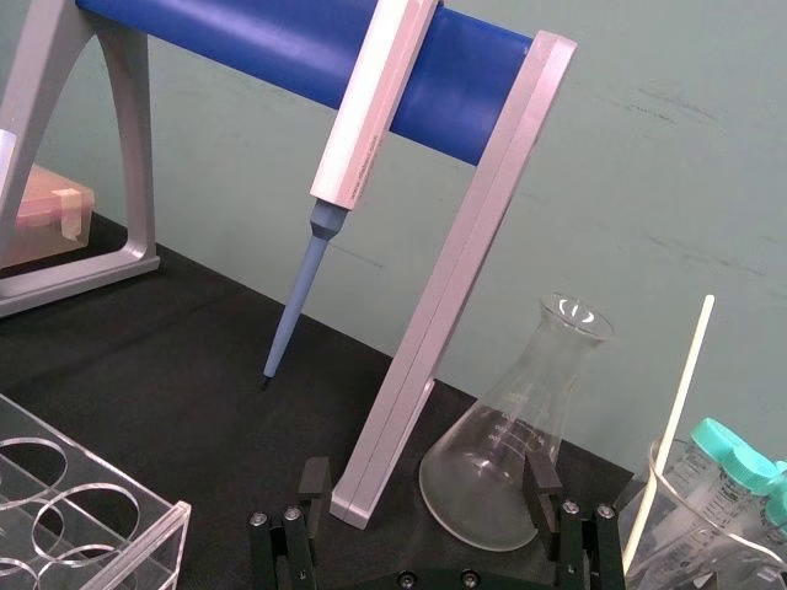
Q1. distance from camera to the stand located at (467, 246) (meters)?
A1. 0.245 m.

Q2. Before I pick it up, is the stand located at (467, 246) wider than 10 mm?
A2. yes

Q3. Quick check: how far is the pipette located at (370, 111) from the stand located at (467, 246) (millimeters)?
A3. Just about 80 mm.

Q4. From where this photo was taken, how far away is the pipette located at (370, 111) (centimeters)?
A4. The pipette located at (370, 111) sits about 22.6 cm away.

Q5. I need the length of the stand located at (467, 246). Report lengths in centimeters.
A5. Looks like 27.9 cm.

